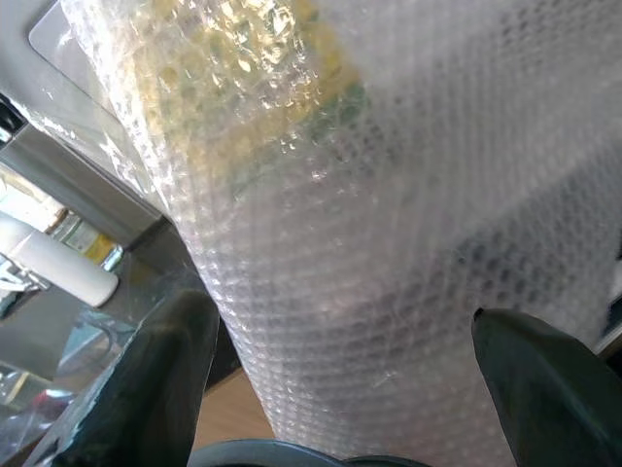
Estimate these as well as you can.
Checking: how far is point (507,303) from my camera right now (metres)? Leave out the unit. 0.15
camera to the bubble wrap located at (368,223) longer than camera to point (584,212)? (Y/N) N.
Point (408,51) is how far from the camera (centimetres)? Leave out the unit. 12
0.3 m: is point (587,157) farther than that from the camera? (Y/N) N.
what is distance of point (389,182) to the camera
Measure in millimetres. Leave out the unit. 128
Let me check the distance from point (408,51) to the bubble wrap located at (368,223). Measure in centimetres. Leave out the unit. 6
